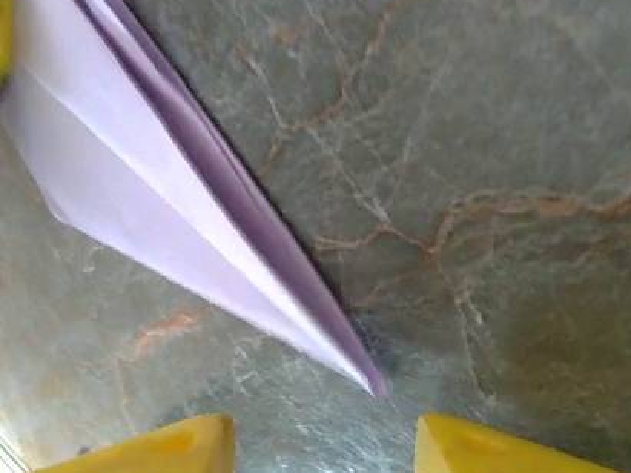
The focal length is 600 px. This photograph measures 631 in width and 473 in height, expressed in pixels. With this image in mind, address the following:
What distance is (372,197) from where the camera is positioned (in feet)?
0.28

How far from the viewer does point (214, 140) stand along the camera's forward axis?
110mm

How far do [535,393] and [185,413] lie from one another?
0.12m

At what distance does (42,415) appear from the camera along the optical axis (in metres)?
0.35

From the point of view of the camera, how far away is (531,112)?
0.06 metres

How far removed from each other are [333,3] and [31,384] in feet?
1.08

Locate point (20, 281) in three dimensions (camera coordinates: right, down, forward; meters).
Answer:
(-0.130, 0.020, 0.266)

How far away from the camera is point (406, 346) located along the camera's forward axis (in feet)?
0.31

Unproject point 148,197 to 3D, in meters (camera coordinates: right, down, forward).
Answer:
(-0.038, -0.009, 0.139)

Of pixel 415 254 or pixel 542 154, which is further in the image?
pixel 415 254

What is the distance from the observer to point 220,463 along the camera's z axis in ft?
0.28

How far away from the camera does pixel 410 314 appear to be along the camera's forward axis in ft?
0.30

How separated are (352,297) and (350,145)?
0.088ft

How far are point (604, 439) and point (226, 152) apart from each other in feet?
0.24

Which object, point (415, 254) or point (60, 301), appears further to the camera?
point (60, 301)

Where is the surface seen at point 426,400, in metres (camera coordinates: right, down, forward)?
(0.018, 0.026, 0.095)

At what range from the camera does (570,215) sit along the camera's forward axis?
0.215 ft

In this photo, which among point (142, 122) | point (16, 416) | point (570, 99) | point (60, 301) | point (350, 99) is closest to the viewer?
point (570, 99)

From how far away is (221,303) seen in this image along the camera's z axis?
0.13 meters

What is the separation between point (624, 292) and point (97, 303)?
17.0 cm

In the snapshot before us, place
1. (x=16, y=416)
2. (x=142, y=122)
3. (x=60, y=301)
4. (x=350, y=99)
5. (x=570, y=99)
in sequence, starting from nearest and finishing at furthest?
(x=570, y=99), (x=350, y=99), (x=142, y=122), (x=60, y=301), (x=16, y=416)

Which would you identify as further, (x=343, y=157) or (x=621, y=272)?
(x=343, y=157)

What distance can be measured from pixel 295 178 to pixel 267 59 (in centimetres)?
1.9
